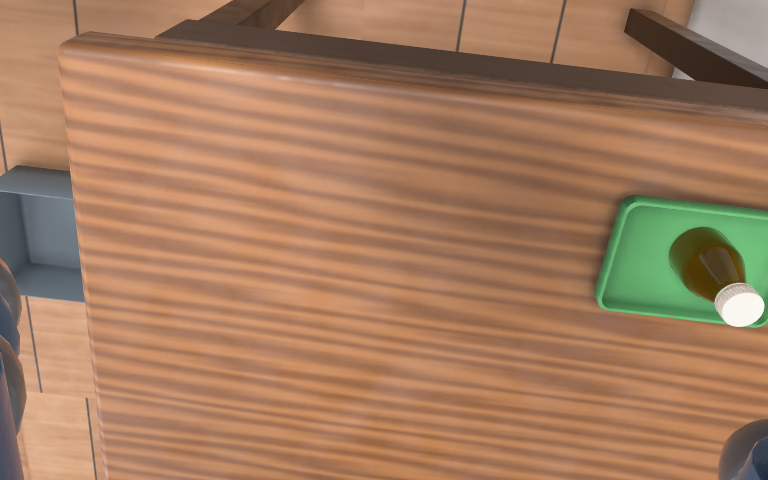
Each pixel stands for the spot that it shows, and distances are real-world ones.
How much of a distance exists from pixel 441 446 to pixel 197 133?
0.34 m

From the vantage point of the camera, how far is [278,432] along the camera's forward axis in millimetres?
600

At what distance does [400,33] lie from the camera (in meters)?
1.26

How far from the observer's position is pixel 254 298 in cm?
53.6

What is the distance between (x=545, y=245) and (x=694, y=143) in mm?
123

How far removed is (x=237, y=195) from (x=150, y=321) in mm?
140

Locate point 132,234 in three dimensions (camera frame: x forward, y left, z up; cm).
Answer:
(51.5, 19.1, 0.4)

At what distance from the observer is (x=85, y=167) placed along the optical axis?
491 mm

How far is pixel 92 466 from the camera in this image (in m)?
1.81

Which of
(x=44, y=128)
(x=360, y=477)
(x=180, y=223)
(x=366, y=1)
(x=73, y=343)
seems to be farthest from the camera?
(x=73, y=343)

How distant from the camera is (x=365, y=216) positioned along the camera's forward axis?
1.638ft

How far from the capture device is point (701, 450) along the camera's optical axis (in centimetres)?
58.8

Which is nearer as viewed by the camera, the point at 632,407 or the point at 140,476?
the point at 632,407

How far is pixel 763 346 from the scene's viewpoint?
0.54m

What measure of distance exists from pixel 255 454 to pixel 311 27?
88.2cm

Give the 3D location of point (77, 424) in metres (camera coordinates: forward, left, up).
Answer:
(1.746, 0.791, -0.476)

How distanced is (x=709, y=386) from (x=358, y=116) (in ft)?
1.19

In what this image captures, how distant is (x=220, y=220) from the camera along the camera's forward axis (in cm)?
50.6

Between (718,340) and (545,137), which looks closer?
(545,137)

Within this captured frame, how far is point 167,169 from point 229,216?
0.06 m

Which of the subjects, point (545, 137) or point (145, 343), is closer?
point (545, 137)

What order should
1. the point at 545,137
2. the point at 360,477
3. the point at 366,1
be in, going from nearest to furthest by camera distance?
the point at 545,137 → the point at 360,477 → the point at 366,1

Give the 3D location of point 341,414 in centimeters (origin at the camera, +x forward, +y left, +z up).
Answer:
(58.7, 3.7, -15.1)
